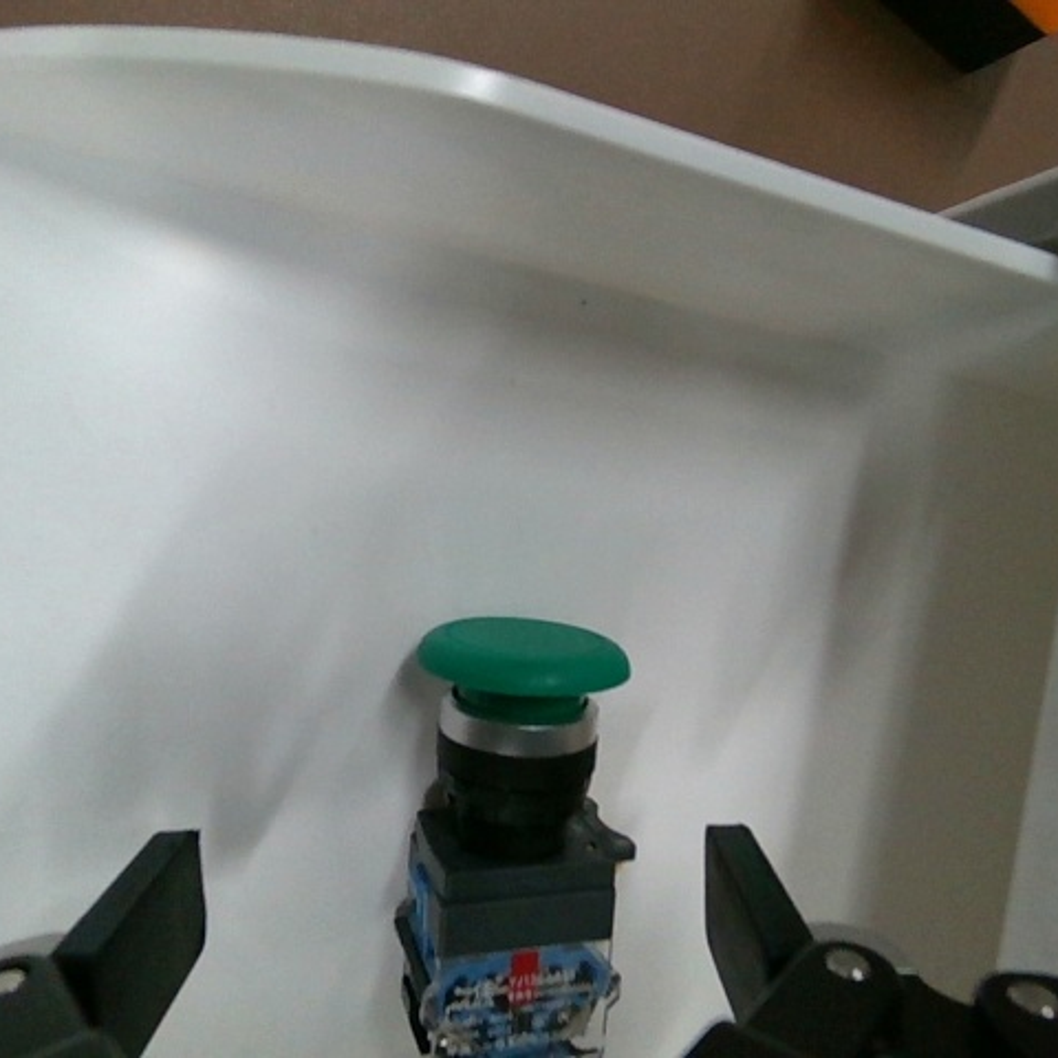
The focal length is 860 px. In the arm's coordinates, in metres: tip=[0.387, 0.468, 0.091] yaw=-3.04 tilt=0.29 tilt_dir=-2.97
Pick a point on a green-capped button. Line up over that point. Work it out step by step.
Green-capped button: at (519, 827)
Going straight down, the gripper lands at: (453, 842)
Gap right in the picture ≈ 0.011 m
Gap up in the picture ≈ 0.006 m
Picture right, in the arm's axes = (cos(yaw), sin(yaw)) = (cos(-3.04), sin(-3.04)) = (-0.995, -0.101)
Picture up, in the arm's axes = (-sin(yaw), cos(yaw)) = (0.101, -0.995)
Move = gap right · picture right + gap up · picture up = 0.011 · (-0.995, -0.101) + 0.006 · (0.101, -0.995) = (-0.010, -0.007) m
Target = tip + move = (0.387, 0.468) + (-0.010, -0.007) = (0.377, 0.461) m
Length of the move = √((-0.010)² + (-0.007)²) = 0.012 m
Lined up to begin with (within 0.02 m)? 0.012 < 0.02, so yes
